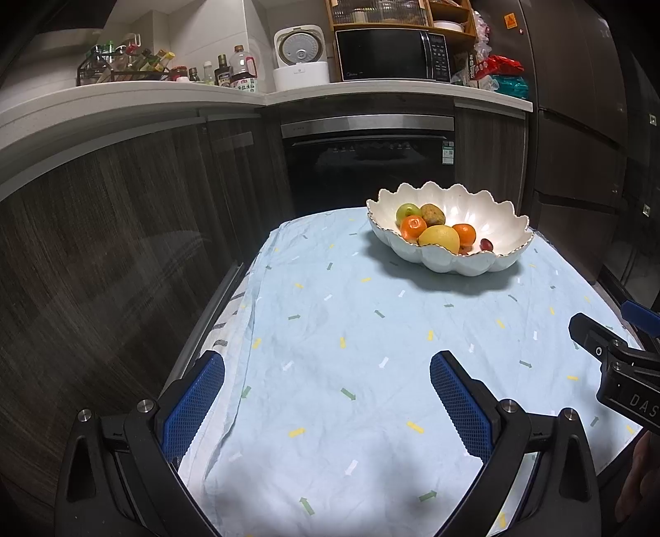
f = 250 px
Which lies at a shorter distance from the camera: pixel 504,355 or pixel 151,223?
pixel 504,355

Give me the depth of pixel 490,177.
roughly 75.6 cm

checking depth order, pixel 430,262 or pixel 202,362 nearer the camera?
pixel 202,362

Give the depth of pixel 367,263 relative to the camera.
roughly 38.5 cm

